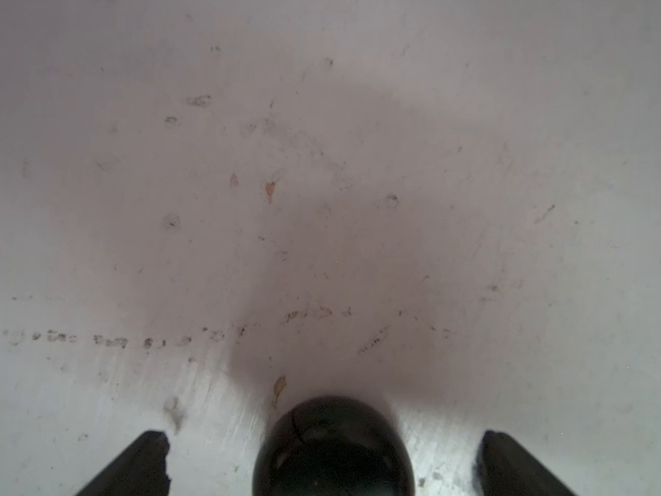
Prompt: Estimate how far point [185, 451] lies from point [1, 22] in the physical scene. Measure in cm.
Response: 15.0 cm

Prompt: How far is point [1, 22] from where the picture was taken (cm)?
Response: 12.0 cm

Prompt: Quick one: depth of point [51, 268] (cm)?
Response: 12.4 cm

Prompt: Camera distance of point [558, 293] (cm)?
Response: 11.9 cm

Prompt: Could you check if point [634, 441] is closer to the camera than 6.8 cm? Answer yes or no.
Response: no

Prompt: How far is point [558, 293] from point [57, 62] (cm)?
Response: 17.9 cm

Prompt: What distance separates point [57, 62] from the camera (cm)?
Response: 12.0 cm

